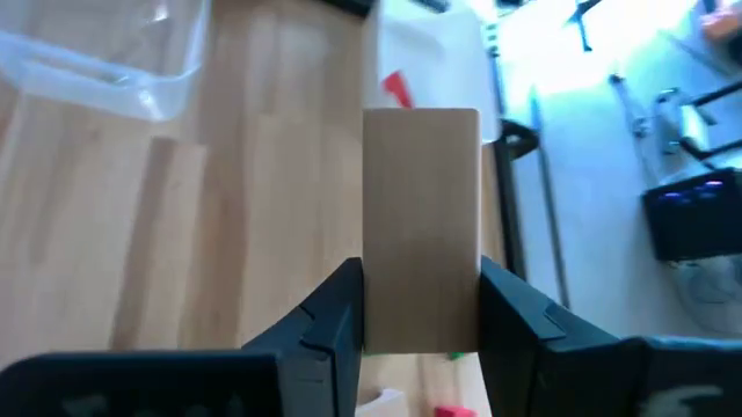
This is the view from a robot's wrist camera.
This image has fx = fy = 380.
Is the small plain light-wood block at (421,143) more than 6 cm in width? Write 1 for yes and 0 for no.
0
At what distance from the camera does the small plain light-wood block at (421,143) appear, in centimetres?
9.0 cm
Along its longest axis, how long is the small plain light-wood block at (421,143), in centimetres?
5.9 cm
